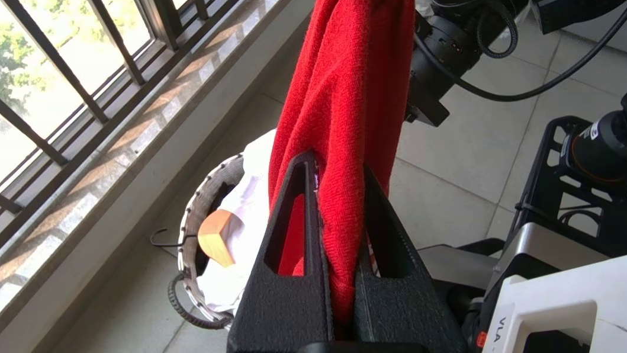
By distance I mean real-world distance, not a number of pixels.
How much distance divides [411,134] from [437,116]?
0.964m

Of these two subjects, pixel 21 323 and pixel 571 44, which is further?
pixel 571 44

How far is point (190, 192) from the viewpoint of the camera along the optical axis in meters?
1.170

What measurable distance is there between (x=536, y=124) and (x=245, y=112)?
0.966 m

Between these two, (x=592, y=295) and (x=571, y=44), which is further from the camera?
(x=571, y=44)

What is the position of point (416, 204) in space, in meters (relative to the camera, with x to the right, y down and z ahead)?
(0.304, 0.084, 1.162)

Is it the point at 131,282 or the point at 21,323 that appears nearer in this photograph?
the point at 21,323

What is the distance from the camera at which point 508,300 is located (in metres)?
0.517

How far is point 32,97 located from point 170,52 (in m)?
0.349

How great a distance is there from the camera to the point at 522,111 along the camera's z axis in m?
1.322

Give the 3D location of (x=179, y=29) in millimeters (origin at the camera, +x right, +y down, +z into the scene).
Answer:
(-358, -389, 1001)

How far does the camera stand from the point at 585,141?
60.1 centimetres

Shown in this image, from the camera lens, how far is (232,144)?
4.124 feet

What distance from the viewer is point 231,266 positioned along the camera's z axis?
73.1 cm

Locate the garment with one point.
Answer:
(351, 66)

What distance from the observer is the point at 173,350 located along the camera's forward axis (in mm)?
970

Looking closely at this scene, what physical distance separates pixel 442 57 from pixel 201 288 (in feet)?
1.950

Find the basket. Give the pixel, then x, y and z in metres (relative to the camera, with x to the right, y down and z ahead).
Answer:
(203, 196), at (-0.235, 0.044, 0.809)

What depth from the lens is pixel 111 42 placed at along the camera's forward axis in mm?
806
